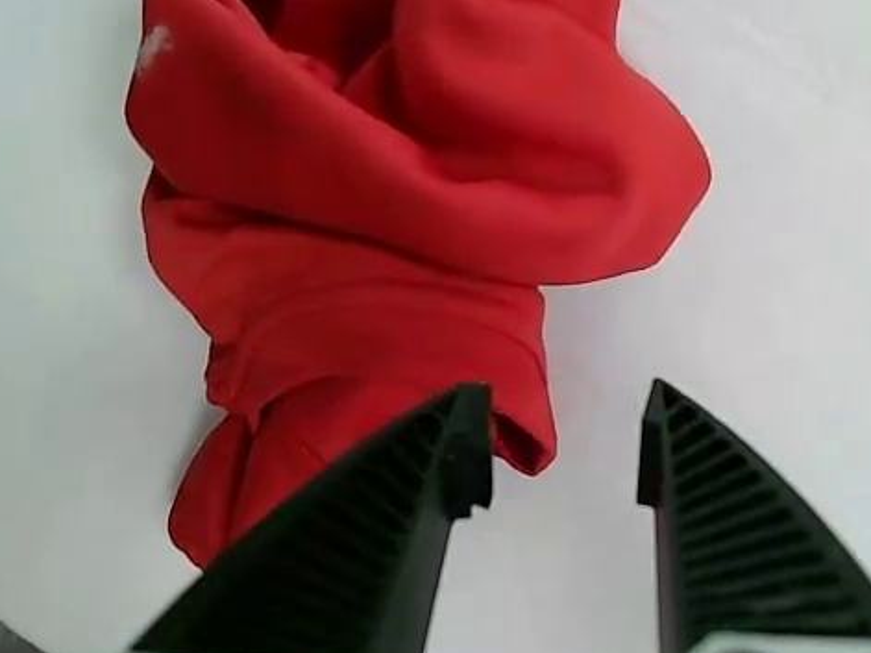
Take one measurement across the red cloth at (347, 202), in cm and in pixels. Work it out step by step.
Actual size ≈ 15.1 cm
Opposite edges: (151, 257), (677, 112)
Apparent size = sqrt((677 - 151)^2 + (257 - 112)^2) = 546 px
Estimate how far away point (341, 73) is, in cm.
21.8
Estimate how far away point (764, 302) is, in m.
0.24
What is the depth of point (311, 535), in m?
0.10
